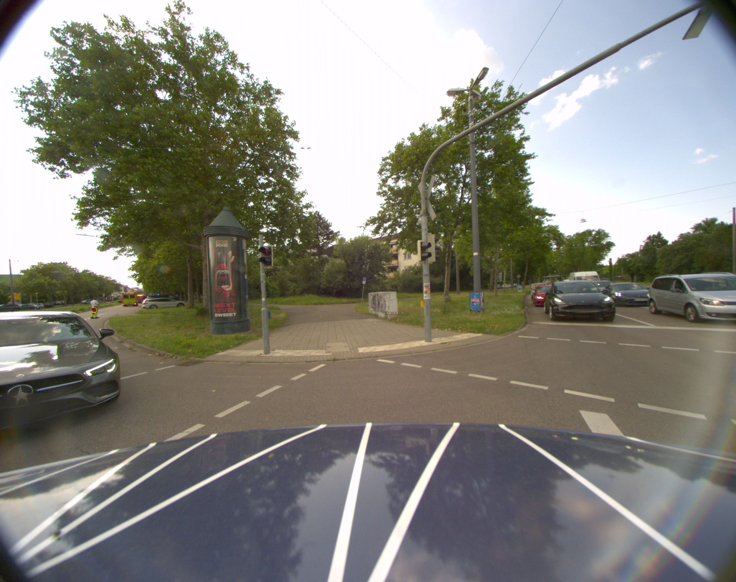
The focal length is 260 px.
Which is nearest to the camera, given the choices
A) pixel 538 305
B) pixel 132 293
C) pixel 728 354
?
pixel 728 354

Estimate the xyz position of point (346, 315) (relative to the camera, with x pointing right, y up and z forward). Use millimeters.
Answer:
(-1551, -1459, 17721)

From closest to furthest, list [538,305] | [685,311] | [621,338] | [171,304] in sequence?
[621,338], [685,311], [538,305], [171,304]

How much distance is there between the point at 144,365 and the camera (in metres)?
6.93

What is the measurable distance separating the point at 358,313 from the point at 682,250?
6574 centimetres

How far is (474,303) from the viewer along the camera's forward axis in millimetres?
12500

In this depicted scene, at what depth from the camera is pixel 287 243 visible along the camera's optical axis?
20.7 metres

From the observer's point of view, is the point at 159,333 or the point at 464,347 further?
the point at 159,333

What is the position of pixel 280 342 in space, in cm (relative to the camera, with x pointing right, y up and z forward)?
(-324, -175, 937)

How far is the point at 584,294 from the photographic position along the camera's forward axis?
11.3 meters

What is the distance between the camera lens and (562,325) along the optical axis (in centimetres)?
1007

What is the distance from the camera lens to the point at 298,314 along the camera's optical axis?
65.1ft

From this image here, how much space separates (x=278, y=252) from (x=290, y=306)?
12.0 m

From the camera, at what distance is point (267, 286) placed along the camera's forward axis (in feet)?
153

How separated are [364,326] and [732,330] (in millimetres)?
11828

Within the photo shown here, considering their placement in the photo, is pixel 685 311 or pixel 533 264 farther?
pixel 533 264

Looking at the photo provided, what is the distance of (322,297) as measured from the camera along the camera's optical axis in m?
32.4

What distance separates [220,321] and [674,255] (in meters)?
75.9

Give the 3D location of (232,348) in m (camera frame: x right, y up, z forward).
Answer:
(-4.38, -1.75, 8.25)

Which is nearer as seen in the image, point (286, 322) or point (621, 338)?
point (621, 338)

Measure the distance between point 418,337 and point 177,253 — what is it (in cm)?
3503

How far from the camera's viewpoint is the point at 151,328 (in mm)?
13173

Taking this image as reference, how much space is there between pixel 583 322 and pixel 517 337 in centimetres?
461
